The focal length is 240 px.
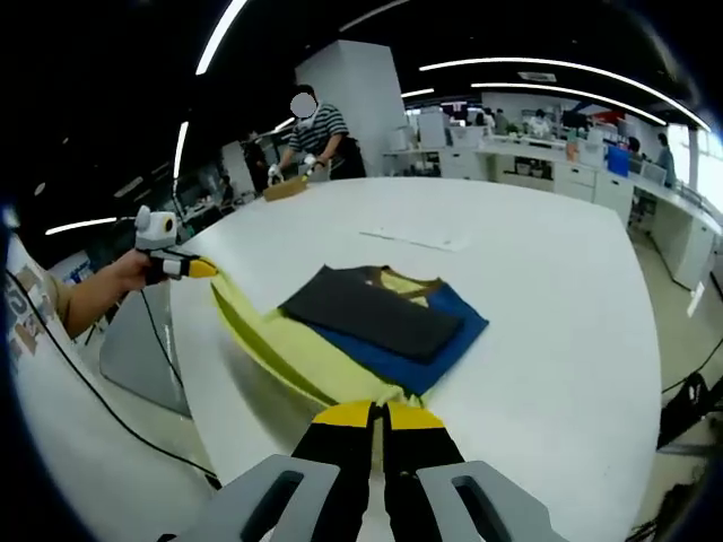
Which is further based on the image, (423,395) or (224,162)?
(224,162)

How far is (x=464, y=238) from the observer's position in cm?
50.6

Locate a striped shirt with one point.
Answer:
(314, 131)

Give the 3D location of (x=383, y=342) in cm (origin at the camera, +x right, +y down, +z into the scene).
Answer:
(1.5, 7.4, 30.9)

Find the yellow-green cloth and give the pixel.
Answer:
(278, 344)

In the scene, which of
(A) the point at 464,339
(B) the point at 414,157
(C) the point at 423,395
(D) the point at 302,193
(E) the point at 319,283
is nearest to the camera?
(C) the point at 423,395

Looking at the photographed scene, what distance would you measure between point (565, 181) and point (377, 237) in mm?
1953

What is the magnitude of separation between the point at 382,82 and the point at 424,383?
11.842ft

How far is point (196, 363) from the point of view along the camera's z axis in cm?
36.0

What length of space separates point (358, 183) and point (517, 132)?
4397 millimetres

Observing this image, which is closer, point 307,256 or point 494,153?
point 307,256

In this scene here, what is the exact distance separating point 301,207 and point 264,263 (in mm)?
520

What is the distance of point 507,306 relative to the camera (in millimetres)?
315

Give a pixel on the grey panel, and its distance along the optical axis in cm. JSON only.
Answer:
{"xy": [374, 311], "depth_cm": 36.4}

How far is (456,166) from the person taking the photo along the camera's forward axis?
200.5 cm

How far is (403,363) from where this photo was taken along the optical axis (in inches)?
10.91

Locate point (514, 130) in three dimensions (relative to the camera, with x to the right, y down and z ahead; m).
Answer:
(2.824, -3.098, 3.354)

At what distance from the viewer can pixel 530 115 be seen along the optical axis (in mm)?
3111

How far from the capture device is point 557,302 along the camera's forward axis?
28.9cm

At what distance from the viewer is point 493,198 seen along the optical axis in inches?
26.92
